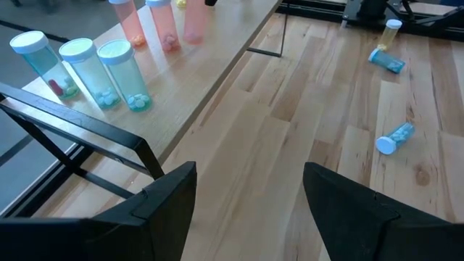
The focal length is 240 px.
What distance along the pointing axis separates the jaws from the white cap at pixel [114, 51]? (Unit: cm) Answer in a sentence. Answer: Projected onto the approach axis, the distance from the fingertips to the white cap at pixel [114, 51] comes to 10.7 centimeters.
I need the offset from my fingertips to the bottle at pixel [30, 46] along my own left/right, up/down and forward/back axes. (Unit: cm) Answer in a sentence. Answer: For the tool tip to get to the bottle at pixel [30, 46], move it 18.3 centimeters to the left, 5.7 centimeters up and 11.2 centimeters forward.
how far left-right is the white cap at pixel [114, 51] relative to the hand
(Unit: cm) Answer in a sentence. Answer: The sideways correction needed to align the end effector with the white cap at pixel [114, 51] is 10.9 centimeters to the left.
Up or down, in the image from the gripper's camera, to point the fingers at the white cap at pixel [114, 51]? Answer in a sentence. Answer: As shown by the wrist cam, the gripper reaches the white cap at pixel [114, 51] in aim by moving up.
